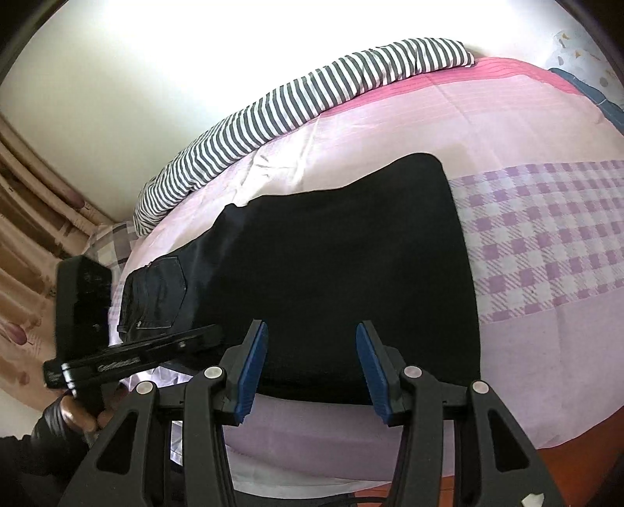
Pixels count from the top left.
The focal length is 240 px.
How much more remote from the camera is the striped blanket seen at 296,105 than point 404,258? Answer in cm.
I'd say 21.7 cm.
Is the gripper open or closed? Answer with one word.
Open
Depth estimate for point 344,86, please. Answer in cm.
That's 34.9 cm.
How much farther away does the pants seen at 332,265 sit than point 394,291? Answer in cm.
Around 3.8 cm, I think.
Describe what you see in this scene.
A black garment lies folded on a bed covered with a pink and purple sheet that has a checked section. A long black-and-white striped item runs along the far side of the bed, next to a pale wall. A hand holding a dark device and a curtain are at the left, and two gripper jaws with blue pads are in front.
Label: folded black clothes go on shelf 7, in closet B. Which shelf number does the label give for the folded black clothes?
The label says shelf 7.
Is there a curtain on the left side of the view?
Yes, a brownish curtain hangs on the left.
